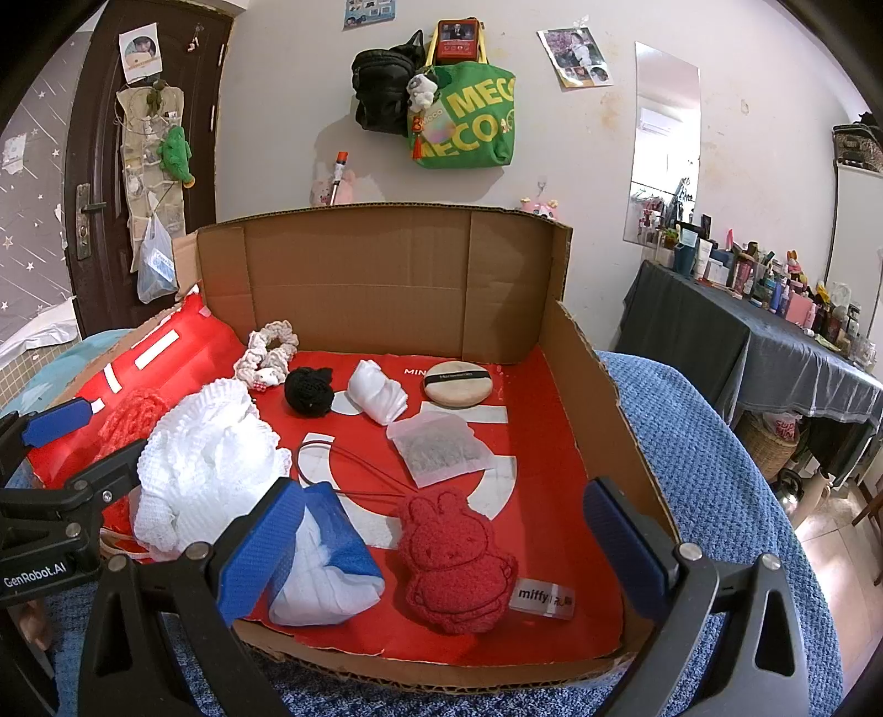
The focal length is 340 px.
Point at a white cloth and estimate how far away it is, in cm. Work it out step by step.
Pixel: (378, 392)
Edges: (361, 410), (389, 378)
Size in the image = √((389 - 361)² + (410 - 378)²) = 43 px
Real size ≈ 3.1 cm
Distance from the camera = focal length · real size / size in the image = 340 · 3.1 / 43 = 24.5 cm
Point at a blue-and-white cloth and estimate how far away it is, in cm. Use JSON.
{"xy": [326, 568], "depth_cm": 11.9}
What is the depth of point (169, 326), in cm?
24.6
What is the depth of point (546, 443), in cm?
20.4
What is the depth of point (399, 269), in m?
0.274
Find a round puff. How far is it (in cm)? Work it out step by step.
Pixel: (458, 381)
Edges: (423, 384), (493, 384)
Size in the image = 493 - 423 = 70 px
Real size ≈ 5.4 cm
Distance from the camera = focal length · real size / size in the image = 340 · 5.4 / 70 = 26.2 cm
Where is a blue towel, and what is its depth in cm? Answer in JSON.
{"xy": [701, 458], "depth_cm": 20.6}
